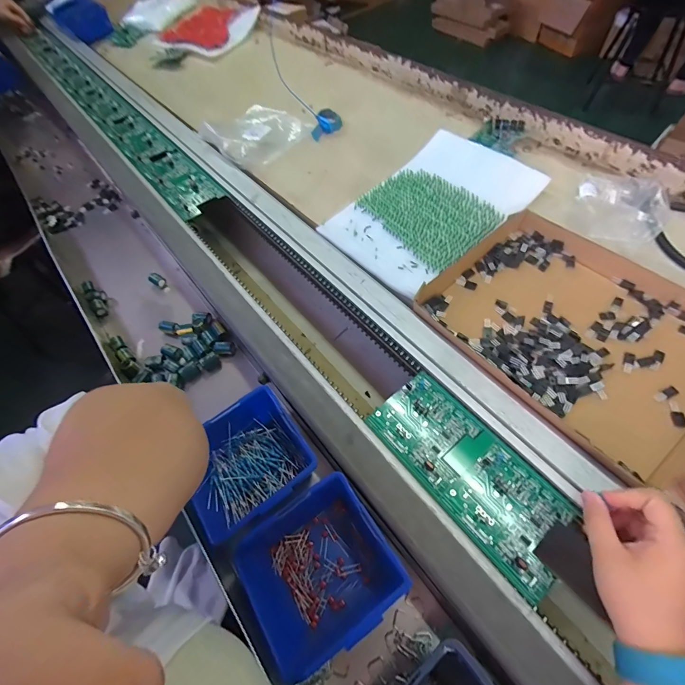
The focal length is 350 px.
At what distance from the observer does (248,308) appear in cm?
48.5

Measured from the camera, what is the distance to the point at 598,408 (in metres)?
0.385

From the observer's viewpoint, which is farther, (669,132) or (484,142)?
(669,132)

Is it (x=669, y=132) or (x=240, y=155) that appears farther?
(x=669, y=132)

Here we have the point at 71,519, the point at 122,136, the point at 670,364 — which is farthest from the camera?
the point at 122,136

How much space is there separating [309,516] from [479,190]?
1.757ft

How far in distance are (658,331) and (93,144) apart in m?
1.089

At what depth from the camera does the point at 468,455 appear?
0.373m

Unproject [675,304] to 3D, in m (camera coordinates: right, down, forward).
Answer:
(0.402, -0.046, 0.425)

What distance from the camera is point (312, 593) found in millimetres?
356

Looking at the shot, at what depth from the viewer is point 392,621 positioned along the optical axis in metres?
0.343

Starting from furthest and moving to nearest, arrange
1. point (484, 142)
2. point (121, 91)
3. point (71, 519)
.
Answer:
point (121, 91) → point (484, 142) → point (71, 519)

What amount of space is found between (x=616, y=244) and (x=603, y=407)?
235 millimetres

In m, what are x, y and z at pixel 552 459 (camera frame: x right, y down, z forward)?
(0.212, 0.119, 0.356)

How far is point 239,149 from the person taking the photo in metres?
0.694

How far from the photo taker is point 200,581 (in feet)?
1.477

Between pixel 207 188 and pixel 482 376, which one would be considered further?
pixel 207 188

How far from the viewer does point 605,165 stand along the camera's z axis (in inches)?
22.37

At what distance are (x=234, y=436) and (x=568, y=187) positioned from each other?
612 millimetres

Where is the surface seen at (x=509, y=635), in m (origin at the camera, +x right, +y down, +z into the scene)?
(0.134, 0.236, 0.283)

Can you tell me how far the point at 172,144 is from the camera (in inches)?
31.21

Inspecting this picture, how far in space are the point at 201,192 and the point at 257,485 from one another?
0.557 meters

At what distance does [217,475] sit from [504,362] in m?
0.364
